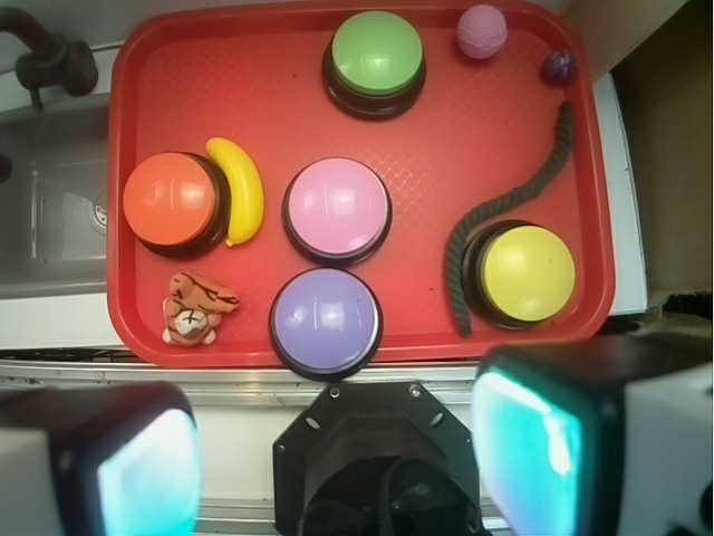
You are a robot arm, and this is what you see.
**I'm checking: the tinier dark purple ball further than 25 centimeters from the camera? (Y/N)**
Y

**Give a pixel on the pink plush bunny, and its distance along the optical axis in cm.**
I can't tell, because I don't see any pink plush bunny.

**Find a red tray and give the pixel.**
(156, 89)

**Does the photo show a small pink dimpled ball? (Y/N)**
Y

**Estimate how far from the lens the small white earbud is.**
This image doesn't seem to have a small white earbud in it.

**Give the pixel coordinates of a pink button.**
(335, 207)

